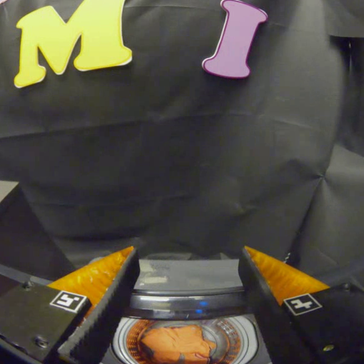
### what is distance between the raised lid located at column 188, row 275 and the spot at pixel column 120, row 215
around 0.490 m

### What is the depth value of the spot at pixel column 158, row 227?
around 0.815 m

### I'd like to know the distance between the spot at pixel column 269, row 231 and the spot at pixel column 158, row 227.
around 0.439 m

